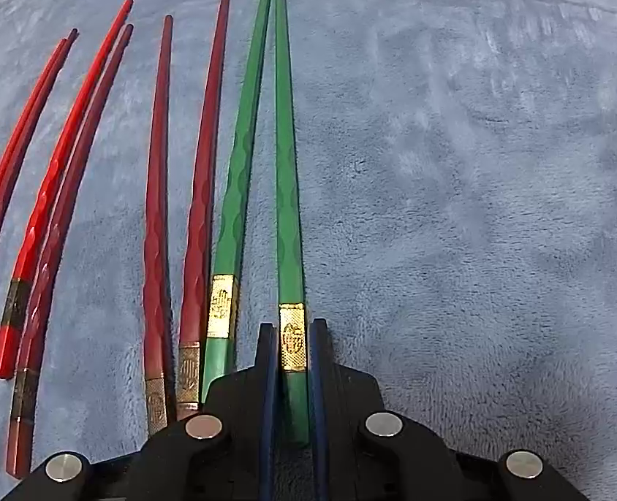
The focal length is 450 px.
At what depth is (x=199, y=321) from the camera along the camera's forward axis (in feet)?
0.435

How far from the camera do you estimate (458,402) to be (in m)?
0.109

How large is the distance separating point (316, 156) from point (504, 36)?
10.3 centimetres

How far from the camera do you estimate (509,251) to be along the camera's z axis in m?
0.125

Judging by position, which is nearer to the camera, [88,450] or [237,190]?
[88,450]

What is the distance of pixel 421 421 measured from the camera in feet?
0.356

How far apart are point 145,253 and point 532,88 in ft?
0.512

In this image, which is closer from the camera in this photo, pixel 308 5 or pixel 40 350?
pixel 40 350

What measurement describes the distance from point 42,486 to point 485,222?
0.130m

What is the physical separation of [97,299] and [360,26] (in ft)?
0.525

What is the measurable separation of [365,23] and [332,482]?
0.189m

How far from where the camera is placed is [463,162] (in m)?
0.143

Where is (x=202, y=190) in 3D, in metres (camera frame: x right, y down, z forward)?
(-0.037, -0.021, 0.157)

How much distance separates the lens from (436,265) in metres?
0.128

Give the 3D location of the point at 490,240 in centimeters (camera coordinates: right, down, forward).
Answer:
(5.4, -0.3, 12.8)

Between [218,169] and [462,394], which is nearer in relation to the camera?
[462,394]

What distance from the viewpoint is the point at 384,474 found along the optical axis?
0.067 meters

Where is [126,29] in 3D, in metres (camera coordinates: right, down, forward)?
(-0.107, -0.130, 0.229)

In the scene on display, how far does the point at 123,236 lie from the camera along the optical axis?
15.7 cm

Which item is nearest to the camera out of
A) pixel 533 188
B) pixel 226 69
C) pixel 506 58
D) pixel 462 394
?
pixel 462 394

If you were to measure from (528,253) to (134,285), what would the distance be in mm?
127

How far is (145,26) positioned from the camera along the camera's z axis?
0.751 ft

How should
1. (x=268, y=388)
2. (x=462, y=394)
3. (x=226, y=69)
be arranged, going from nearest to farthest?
(x=268, y=388) → (x=462, y=394) → (x=226, y=69)
